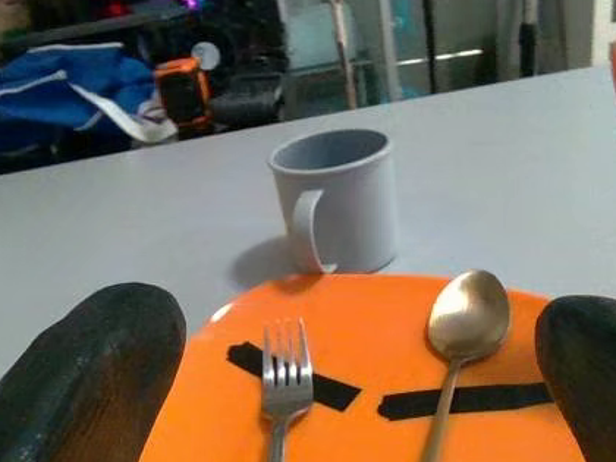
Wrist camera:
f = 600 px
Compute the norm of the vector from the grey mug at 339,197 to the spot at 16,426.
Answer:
32.2 centimeters
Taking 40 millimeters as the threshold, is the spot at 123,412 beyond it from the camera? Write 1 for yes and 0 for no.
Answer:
1
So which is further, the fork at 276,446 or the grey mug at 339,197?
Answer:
The grey mug
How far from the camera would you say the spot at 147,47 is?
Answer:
107.6 centimeters
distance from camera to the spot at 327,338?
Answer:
32.8 centimeters
